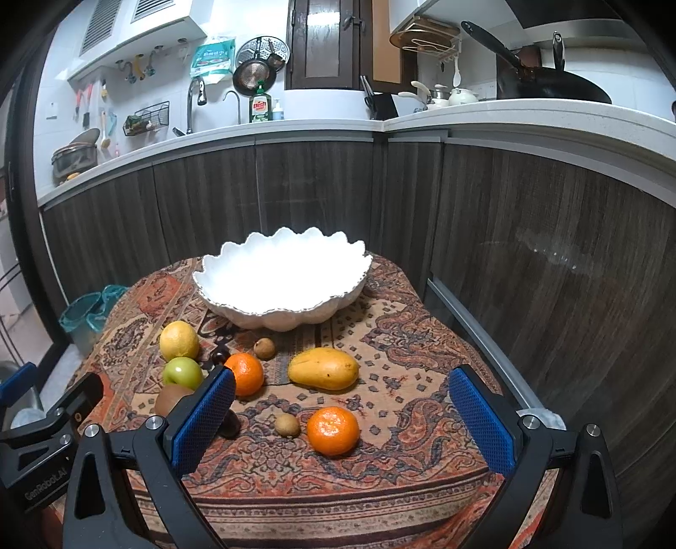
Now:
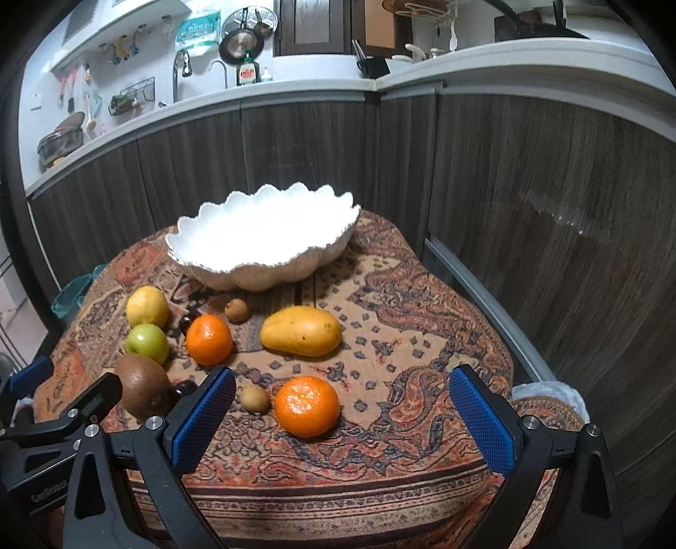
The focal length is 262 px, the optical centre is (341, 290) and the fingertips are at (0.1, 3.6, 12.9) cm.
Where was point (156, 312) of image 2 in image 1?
[189, 346]
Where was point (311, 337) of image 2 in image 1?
[334, 374]
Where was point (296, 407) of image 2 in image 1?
[327, 431]
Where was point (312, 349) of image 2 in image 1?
[334, 384]
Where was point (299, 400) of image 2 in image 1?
[329, 426]
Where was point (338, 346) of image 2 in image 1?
[355, 381]
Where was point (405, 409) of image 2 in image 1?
[411, 432]
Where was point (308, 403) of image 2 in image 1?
[336, 428]
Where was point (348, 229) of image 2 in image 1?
[363, 279]
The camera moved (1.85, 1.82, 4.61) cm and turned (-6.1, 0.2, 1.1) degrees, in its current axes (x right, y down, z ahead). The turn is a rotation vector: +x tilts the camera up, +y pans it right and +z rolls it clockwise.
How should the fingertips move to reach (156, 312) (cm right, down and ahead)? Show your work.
In image 1: (189, 346)
Lens distortion: too large to triangulate
Depth by eye ≈ 23.1 cm
Right of the camera ≈ -20.2 cm
Down from the camera ≈ 2.4 cm
Offset = (right, down, depth) − fingertips = (-20.2, 2.4, 23.1) − (0.1, 3.6, 12.9) = (-20.3, -1.2, 10.2) cm
Between the fingers? no
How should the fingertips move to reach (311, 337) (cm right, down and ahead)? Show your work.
In image 1: (334, 374)
Lens distortion: small
With the camera's turn undone = (334, 374) rotated by (6.1, -0.2, -1.1) degrees = (335, 344)
Disparity in x = 335 − 311 = 24 px
Pixels from centre = 335 − 341 = -6 px
Depth = (focal length × move right − pixels from centre × move ahead) ÷ disparity = (262 × 1.85 − (-6) × 4.61) ÷ 24 = (484.7 − (-27.66)) ÷ 24 = 512.36 ÷ 24 = 21.3 cm
Right of the camera ≈ -2.6 cm
Down from the camera ≈ 3.9 cm
Offset = (right, down, depth) − fingertips = (-2.6, 3.9, 21.3) − (0.1, 3.6, 12.9) = (-2.7, 0.3, 8.4) cm
Between the fingers? no
